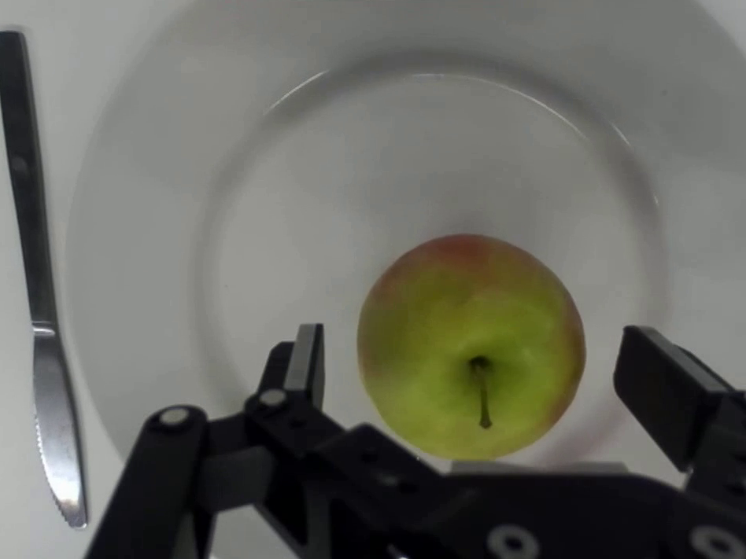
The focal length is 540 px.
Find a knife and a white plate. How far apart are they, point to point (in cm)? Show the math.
Knife: pixel (27, 192), depth ≈ 21.0 cm
White plate: pixel (283, 232), depth ≈ 20.8 cm
Gap across the image ≈ 10.1 cm
Depth gap = 21.0 - 20.8 = 0.2 cm
Total distance = √(gap across the image² + depth gap²) = √(10.1² + 0.2²) = 10.1 cm
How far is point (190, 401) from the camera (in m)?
0.217
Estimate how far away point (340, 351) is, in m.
0.215
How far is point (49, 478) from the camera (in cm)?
23.2
